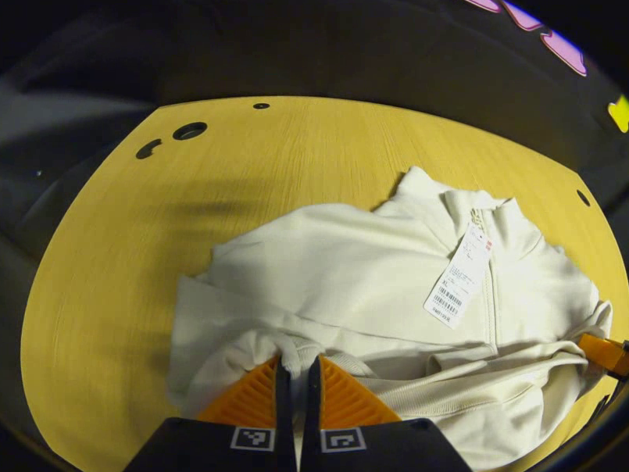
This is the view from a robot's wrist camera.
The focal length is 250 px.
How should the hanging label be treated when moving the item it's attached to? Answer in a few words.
Avoid pulling or tearing it.
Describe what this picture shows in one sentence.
A gripper with orange fingers is at a cream zip-up garment with a white tag, which lies on a yellowish wooden surface with dark surroundings.
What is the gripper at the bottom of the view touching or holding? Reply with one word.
Fabric
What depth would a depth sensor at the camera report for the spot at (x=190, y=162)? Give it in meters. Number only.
0.27
